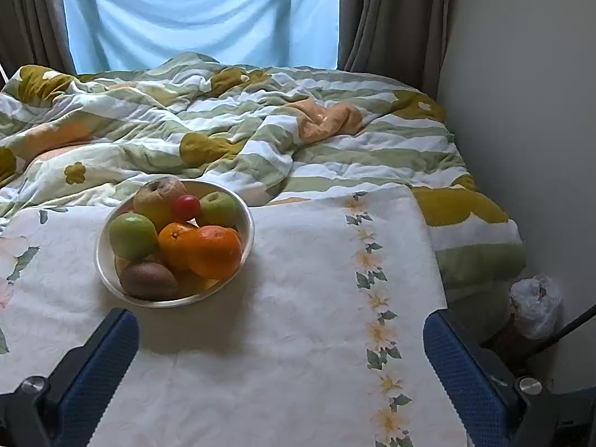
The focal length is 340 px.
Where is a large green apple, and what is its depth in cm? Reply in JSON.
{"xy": [132, 231], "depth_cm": 34.0}
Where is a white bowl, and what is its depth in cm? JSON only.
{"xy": [205, 189], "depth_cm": 45.6}
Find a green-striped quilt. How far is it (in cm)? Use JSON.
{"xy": [270, 134], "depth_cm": 83.8}
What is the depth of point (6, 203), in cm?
75.2
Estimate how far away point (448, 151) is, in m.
0.857
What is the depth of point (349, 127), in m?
0.950
